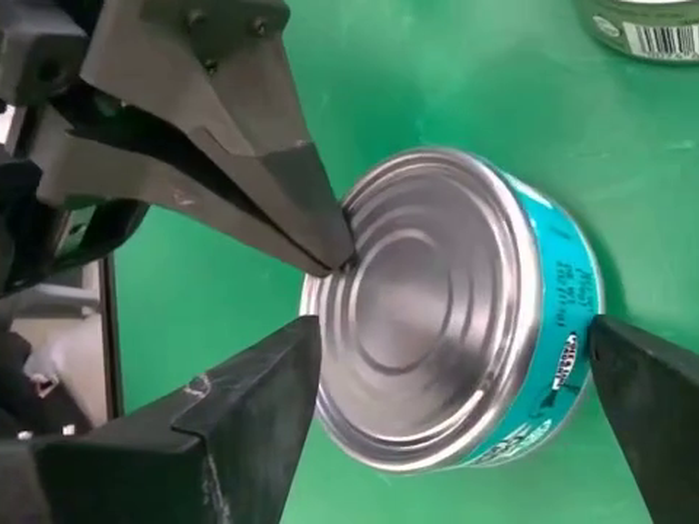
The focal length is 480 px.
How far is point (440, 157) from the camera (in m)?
0.120
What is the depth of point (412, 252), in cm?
11.9
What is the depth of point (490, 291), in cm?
10.4
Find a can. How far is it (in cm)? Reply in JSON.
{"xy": [439, 350], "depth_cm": 10.9}
